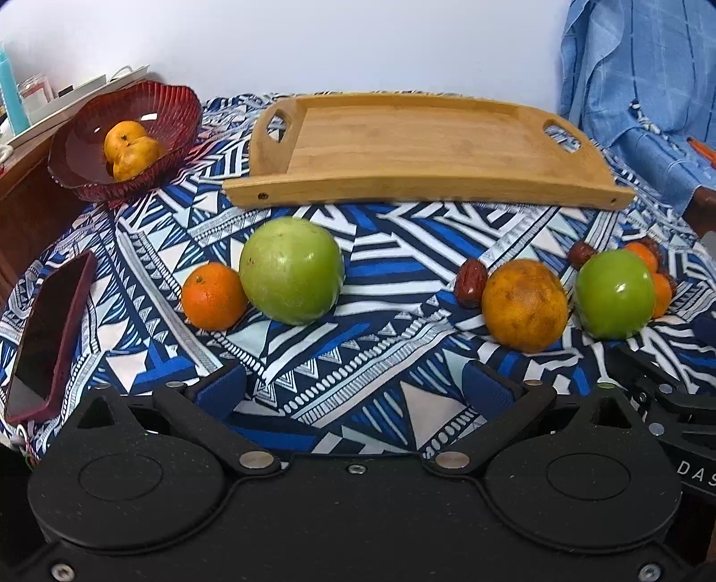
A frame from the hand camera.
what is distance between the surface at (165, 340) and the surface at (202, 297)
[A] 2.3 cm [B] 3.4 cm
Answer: [B]
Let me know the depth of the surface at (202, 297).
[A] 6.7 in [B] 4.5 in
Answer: [A]
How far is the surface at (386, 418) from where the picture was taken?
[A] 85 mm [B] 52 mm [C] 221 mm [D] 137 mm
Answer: [D]
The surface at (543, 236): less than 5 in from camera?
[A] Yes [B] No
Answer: [B]
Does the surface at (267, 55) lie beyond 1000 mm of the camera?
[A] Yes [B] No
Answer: [B]
